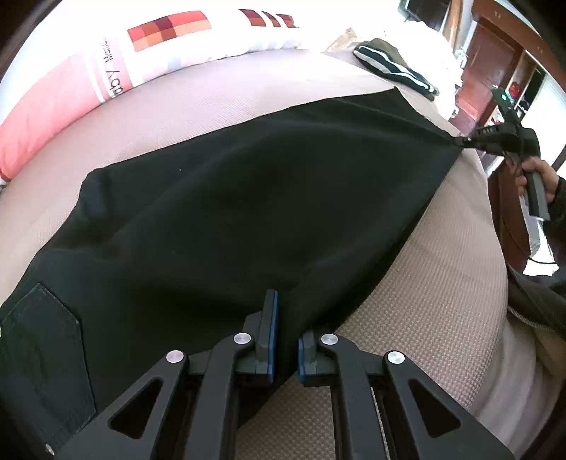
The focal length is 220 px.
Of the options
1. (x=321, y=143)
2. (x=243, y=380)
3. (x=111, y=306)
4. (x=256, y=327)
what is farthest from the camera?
(x=321, y=143)

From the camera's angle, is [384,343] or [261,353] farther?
[384,343]

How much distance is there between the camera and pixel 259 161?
0.587 ft

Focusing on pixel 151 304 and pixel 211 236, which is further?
pixel 211 236

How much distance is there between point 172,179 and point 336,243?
146mm

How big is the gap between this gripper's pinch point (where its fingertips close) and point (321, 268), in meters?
0.030

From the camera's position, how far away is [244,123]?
21.1 cm

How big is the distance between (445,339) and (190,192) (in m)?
0.236

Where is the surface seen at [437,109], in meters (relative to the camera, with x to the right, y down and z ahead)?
(0.566, -0.482, 0.543)

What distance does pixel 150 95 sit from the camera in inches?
10.45

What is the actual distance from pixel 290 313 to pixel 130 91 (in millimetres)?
496

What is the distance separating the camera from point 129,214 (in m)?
0.146

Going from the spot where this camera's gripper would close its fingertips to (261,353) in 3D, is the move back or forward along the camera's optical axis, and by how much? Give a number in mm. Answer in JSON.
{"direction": "back", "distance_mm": 60}

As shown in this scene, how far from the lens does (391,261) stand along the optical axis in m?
0.153

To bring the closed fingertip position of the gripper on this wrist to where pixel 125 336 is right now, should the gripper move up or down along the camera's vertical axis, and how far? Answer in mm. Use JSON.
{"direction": "down", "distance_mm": 27}

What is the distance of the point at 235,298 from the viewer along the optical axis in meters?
0.127

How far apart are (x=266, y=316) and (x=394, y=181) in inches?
7.07

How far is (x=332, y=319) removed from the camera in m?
0.127

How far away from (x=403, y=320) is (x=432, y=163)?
8.19 inches

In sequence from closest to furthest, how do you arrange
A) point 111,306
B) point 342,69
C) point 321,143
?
point 111,306
point 321,143
point 342,69

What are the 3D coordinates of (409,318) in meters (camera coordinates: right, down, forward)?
(0.092, 0.057, 0.133)

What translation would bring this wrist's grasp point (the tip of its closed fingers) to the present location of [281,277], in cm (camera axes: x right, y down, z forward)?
(-0.2, -1.1, 0.9)

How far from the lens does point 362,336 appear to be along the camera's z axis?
0.413ft

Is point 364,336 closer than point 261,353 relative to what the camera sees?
No

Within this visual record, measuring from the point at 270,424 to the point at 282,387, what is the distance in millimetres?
27

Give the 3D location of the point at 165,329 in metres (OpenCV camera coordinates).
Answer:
(-0.072, 0.055, 0.111)

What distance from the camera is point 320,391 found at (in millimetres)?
109
